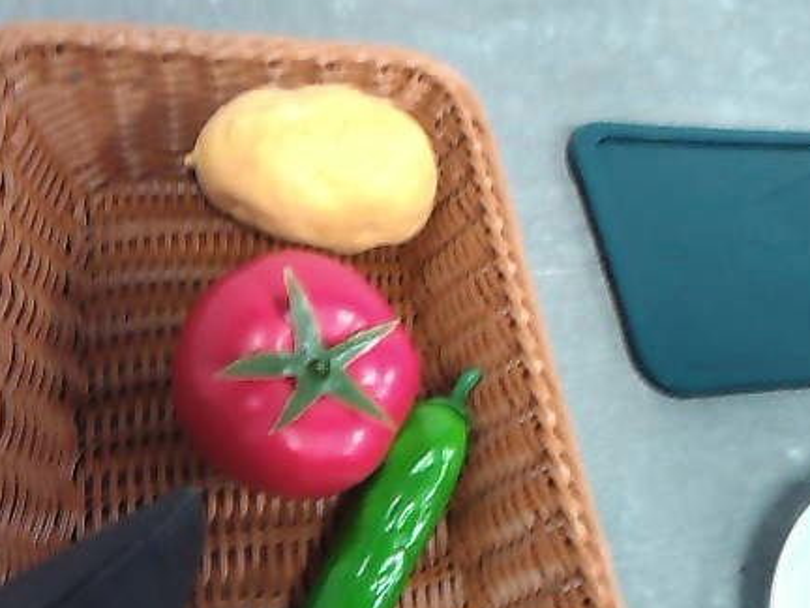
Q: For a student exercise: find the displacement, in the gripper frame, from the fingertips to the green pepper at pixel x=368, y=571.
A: Left 0.052 m, down 0.112 m and forward 0.128 m.
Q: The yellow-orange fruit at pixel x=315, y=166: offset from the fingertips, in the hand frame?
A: Left 0.078 m, up 0.007 m and forward 0.210 m.
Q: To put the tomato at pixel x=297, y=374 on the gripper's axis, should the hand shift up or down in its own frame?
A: Down.
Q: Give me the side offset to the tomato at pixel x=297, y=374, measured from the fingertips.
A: Left 0.071 m.
